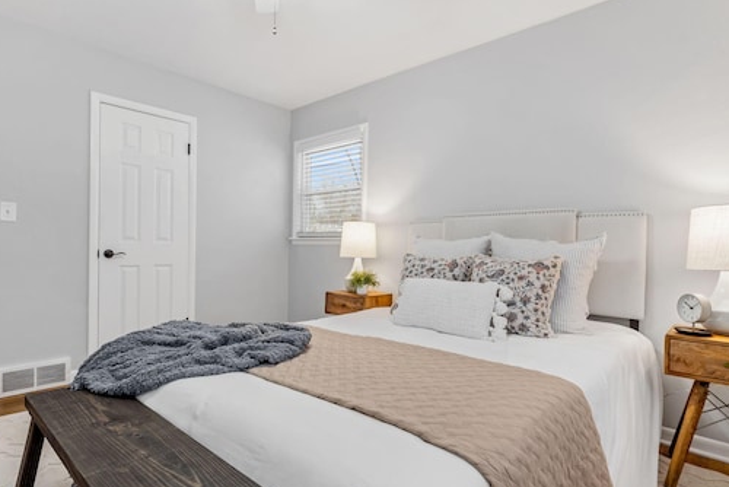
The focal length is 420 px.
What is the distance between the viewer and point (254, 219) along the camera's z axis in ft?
14.0

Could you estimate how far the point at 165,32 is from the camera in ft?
9.84

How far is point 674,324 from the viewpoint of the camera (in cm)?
219

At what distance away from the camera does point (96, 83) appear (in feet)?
10.7

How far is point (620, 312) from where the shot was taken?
231 centimetres

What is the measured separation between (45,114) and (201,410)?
9.76 ft

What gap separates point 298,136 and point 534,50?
2.48m

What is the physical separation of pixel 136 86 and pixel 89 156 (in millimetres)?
686

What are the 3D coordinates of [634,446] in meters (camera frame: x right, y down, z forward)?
(1.01, 0.76, 1.52)

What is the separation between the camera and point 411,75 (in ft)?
11.4

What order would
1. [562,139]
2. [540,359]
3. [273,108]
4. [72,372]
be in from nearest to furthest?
[540,359] → [562,139] → [72,372] → [273,108]

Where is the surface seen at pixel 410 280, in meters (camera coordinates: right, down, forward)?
(0.25, 0.20, 2.25)

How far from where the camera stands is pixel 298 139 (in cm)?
448

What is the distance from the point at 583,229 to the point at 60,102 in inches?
143

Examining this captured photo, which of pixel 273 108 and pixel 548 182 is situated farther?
pixel 273 108

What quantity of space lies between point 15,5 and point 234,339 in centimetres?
273

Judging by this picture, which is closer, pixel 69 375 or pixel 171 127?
pixel 69 375

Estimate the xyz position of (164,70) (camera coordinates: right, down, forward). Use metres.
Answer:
(-1.67, -1.43, 3.62)

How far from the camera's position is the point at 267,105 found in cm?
437

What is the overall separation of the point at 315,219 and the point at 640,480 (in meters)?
3.41

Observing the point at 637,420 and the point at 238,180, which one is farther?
the point at 238,180

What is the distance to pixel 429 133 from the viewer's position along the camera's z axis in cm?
335

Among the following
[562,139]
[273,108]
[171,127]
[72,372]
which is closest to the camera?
[562,139]
